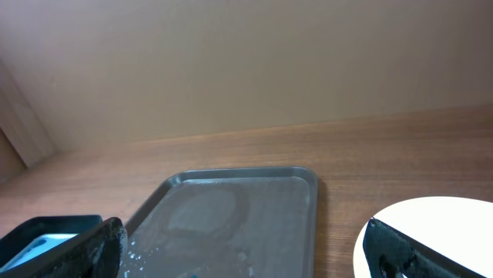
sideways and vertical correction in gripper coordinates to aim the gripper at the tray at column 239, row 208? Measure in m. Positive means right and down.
[-0.008, 0.192]
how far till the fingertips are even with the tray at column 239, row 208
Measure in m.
0.239
